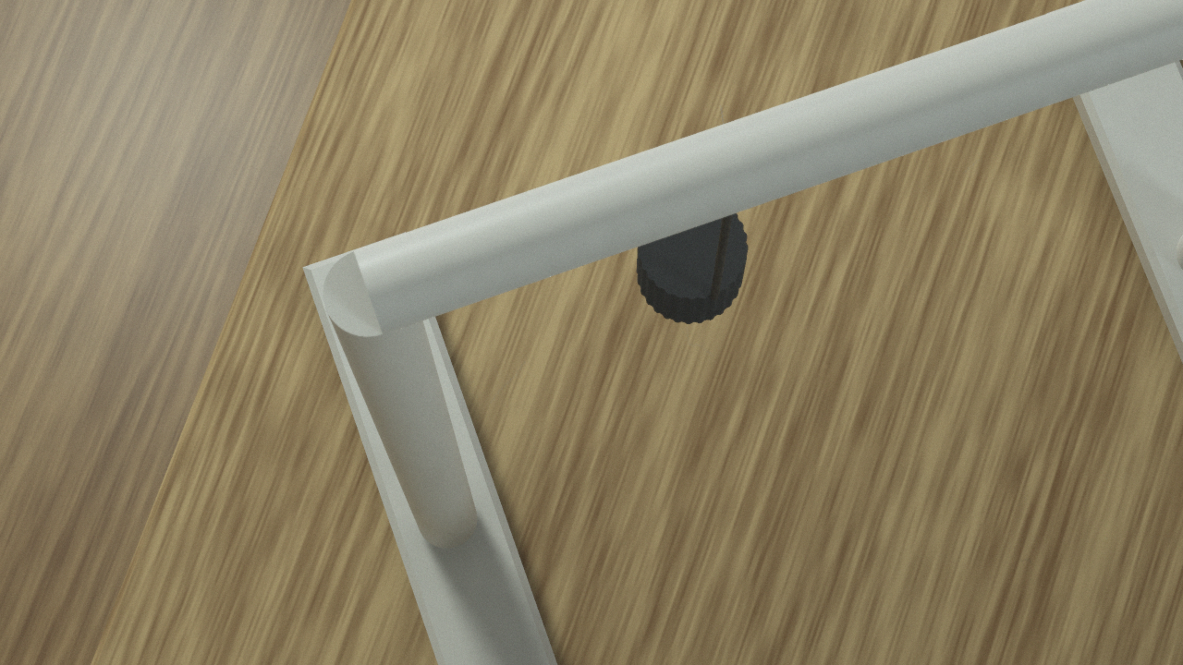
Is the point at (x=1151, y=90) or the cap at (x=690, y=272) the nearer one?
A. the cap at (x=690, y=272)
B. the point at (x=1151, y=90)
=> A
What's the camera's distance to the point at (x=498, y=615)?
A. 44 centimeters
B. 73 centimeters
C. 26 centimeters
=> B
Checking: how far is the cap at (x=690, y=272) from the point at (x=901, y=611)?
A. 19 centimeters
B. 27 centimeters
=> A
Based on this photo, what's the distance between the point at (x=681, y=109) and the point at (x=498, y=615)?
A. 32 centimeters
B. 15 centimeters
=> B
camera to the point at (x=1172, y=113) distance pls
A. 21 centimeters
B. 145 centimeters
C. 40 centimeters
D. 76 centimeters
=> D
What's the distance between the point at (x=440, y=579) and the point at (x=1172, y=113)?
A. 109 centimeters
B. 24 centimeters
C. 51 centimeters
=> B
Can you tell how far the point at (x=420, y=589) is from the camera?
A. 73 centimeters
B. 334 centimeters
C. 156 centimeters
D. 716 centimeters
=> A
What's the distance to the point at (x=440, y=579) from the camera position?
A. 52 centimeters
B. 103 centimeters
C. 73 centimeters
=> C
